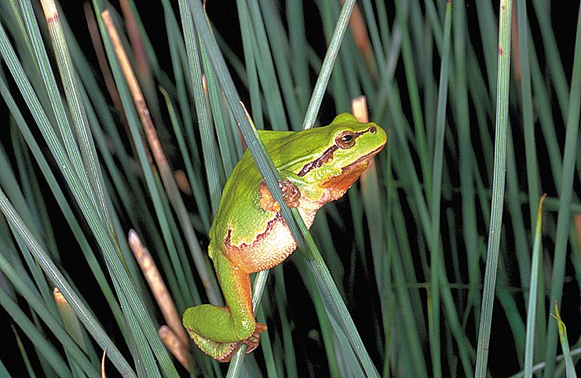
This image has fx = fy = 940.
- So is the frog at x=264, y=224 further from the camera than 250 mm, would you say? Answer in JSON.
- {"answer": false}
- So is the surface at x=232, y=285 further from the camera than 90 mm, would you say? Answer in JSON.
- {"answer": true}
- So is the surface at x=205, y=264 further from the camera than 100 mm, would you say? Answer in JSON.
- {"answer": true}
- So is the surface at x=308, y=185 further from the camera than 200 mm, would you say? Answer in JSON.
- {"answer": false}
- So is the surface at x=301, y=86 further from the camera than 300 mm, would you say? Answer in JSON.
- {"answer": false}
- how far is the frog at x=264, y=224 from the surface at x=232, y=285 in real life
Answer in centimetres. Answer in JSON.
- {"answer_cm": 1.4}
